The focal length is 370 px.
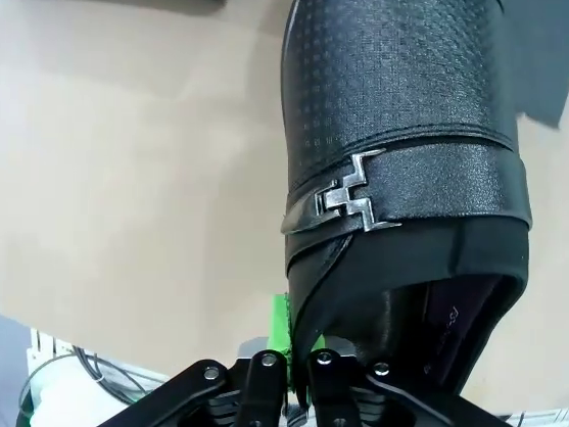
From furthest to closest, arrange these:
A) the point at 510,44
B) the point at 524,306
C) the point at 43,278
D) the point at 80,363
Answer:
the point at 80,363 → the point at 524,306 → the point at 43,278 → the point at 510,44

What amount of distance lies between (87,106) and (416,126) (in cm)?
27.5

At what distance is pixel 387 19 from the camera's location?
0.309 ft

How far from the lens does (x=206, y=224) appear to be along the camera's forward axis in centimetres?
29.2

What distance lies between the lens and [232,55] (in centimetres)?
26.8

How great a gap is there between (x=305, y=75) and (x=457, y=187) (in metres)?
0.06

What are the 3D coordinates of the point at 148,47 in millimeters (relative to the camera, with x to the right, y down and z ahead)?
(-109, -134, 263)

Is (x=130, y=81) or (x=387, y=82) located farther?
(x=130, y=81)

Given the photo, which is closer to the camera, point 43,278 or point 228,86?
point 228,86

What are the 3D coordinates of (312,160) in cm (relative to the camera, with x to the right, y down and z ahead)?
(0.8, -1.5, 10.4)

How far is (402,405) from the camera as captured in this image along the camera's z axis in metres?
0.09

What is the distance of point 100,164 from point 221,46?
0.450 feet

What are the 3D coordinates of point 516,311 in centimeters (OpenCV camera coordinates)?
(24.1, 10.1, 32.3)

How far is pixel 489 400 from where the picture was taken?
34.3 centimetres

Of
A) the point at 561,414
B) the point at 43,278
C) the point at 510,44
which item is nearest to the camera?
the point at 510,44

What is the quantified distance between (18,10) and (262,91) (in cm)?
25.6

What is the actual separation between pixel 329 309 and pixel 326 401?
2.6 centimetres

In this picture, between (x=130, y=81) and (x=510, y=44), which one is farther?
(x=130, y=81)

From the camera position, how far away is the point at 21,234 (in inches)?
11.25

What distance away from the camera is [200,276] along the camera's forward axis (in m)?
0.30

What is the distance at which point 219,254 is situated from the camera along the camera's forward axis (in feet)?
0.97

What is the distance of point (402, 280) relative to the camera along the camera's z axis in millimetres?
88

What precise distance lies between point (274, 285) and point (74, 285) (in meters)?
0.18
